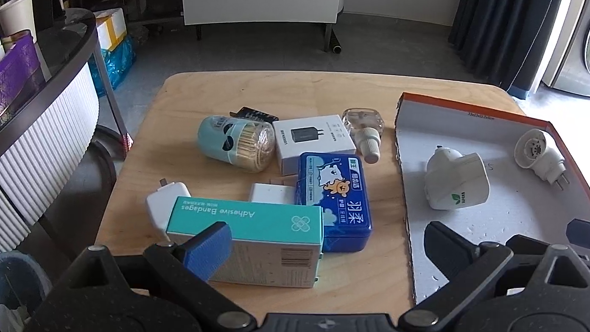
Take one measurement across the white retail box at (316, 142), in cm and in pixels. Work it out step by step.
Physical size ≈ 7.5 cm
Edge pixels: (276, 148), (350, 138)
Size in the image = √((350 − 276)² + (148 − 138)²) = 75 px
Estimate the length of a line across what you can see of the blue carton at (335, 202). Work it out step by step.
Physical size ≈ 5.7 cm
Edge pixels: (297, 202), (368, 202)
Size in the image = 368 − 297 = 71 px
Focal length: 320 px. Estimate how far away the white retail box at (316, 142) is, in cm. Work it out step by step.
Distance = focal length × physical size ÷ size in the image = 320 × 7.5 ÷ 75 = 32.0 cm
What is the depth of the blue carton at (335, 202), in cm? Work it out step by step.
Distance = focal length × physical size ÷ size in the image = 320 × 5.7 ÷ 71 = 25.7 cm
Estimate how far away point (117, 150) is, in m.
0.781
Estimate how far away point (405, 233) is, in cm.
27.2
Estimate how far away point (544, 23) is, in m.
0.986
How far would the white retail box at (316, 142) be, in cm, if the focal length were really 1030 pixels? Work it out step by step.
Distance = focal length × physical size ÷ size in the image = 1030 × 7.5 ÷ 75 = 103.0 cm
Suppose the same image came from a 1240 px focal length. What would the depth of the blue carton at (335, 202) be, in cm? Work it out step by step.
Distance = focal length × physical size ÷ size in the image = 1240 × 5.7 ÷ 71 = 99.5 cm
